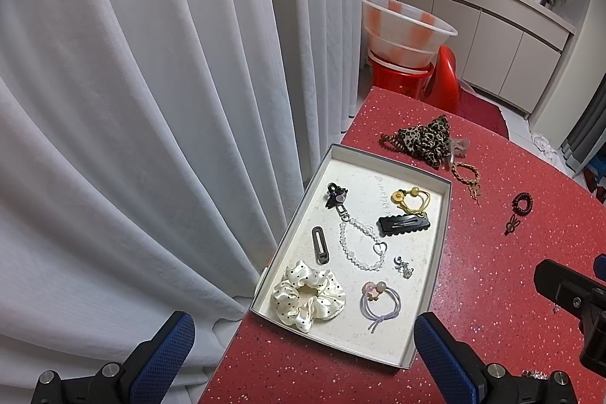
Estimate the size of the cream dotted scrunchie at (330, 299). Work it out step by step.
Physical span: about 7.4 cm
Opposite edges: (290, 267), (320, 319)
Span in pixels = sqrt((320 - 290)^2 + (319 - 267)^2) = 60 px
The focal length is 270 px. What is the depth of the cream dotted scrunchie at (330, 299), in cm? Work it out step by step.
Depth = focal length * physical span / span in pixels = 270 * 7.4 / 60 = 33.3 cm
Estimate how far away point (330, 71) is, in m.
0.74
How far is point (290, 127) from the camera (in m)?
0.60
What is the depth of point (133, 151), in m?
0.28
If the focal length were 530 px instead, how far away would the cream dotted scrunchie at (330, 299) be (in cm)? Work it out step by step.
Depth = focal length * physical span / span in pixels = 530 * 7.4 / 60 = 65.4 cm
